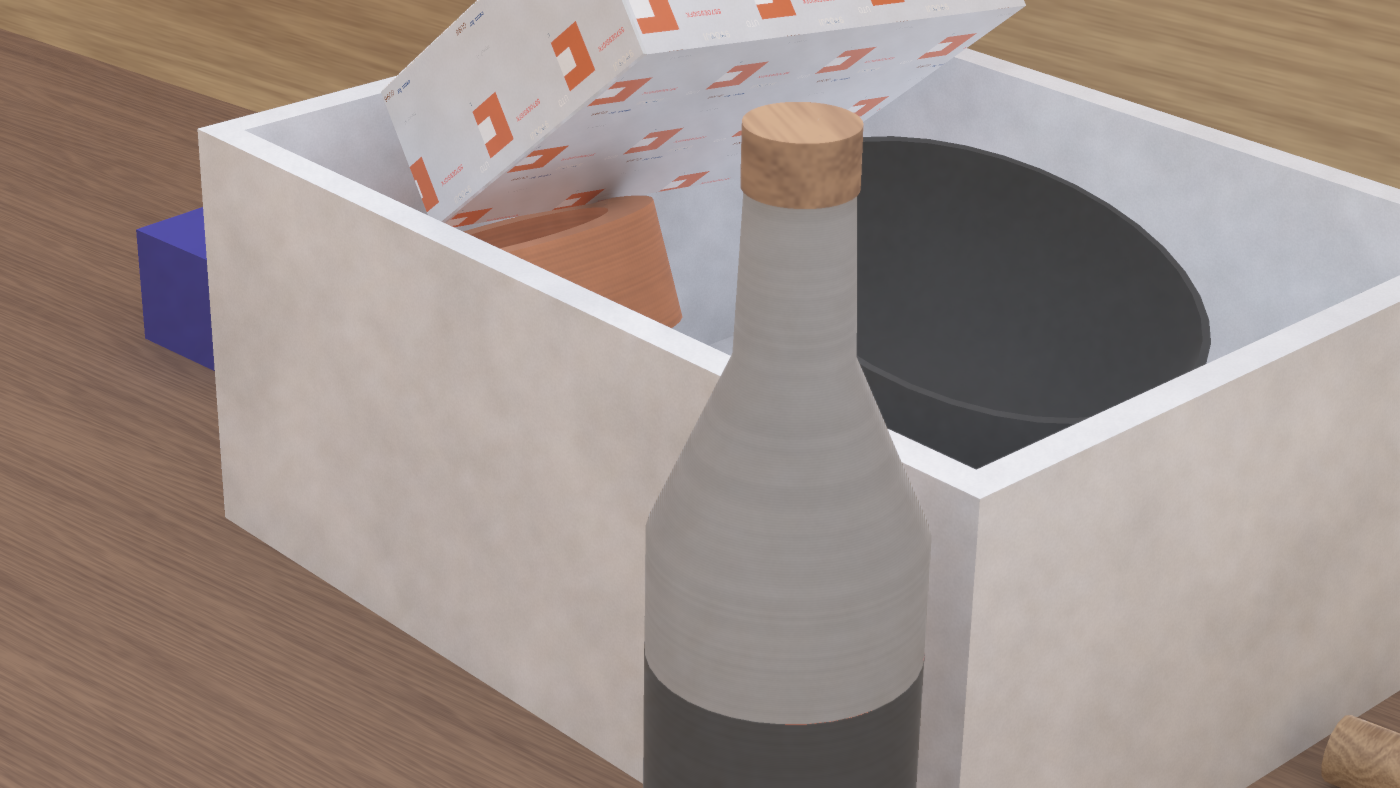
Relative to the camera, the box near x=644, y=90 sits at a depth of 37.2 in.
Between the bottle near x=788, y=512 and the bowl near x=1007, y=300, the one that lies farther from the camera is the bowl.
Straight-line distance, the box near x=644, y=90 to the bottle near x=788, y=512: 12.4 in.
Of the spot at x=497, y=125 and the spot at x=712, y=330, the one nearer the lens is the spot at x=497, y=125.
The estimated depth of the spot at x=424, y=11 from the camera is 59.0 in.
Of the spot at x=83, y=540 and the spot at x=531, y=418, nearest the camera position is the spot at x=531, y=418.
